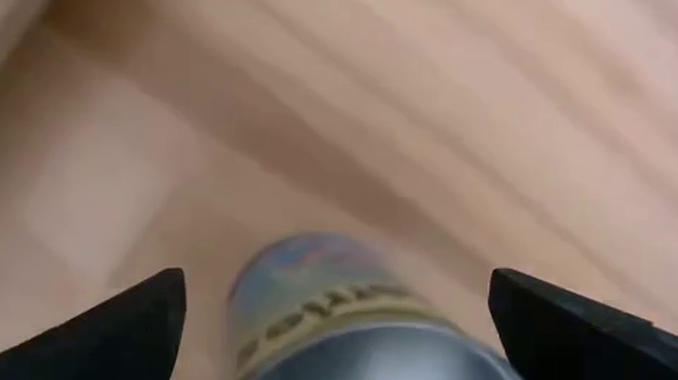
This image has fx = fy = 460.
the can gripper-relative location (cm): 0.2 to the left, 1.0 down, 0.6 back
